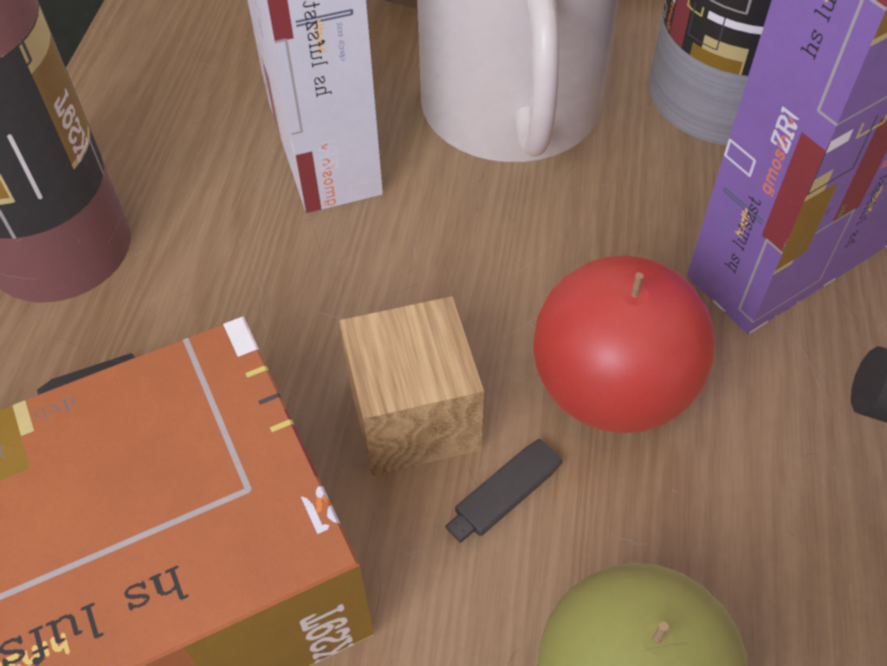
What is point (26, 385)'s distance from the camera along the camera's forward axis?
379 millimetres

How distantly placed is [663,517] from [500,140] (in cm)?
18.2

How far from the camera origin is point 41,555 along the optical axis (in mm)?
275

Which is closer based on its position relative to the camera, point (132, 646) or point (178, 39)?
point (132, 646)

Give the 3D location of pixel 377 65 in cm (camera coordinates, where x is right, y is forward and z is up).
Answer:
(-3.3, 48.4, 13.1)

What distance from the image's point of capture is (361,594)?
11.41 inches

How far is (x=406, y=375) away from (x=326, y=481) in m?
0.054

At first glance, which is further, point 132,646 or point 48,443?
point 48,443

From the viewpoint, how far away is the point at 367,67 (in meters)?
0.375

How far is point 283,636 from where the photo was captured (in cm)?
28.6

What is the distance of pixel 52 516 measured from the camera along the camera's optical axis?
281mm

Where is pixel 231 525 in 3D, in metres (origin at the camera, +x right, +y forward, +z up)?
(-0.060, 0.279, -0.054)

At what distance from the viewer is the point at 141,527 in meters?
0.279

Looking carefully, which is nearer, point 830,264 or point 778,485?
point 778,485

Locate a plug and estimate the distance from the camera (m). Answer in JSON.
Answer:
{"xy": [503, 490], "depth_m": 0.346}

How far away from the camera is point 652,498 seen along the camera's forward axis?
349 mm

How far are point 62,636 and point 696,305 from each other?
219mm

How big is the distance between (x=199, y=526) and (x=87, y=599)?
35 mm
